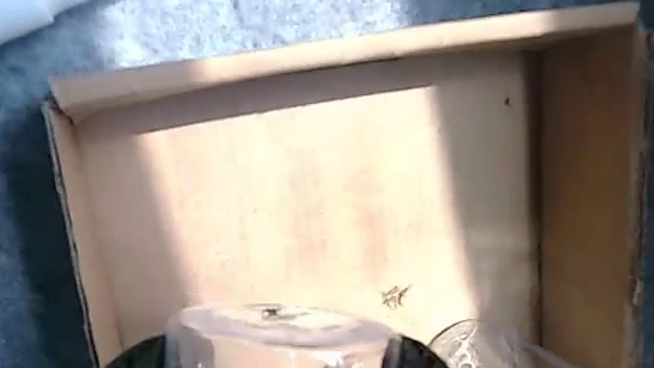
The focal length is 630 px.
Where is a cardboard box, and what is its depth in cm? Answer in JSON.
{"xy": [343, 42], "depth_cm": 14.6}
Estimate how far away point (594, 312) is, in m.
0.200
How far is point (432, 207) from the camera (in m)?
0.206
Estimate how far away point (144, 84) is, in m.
0.136
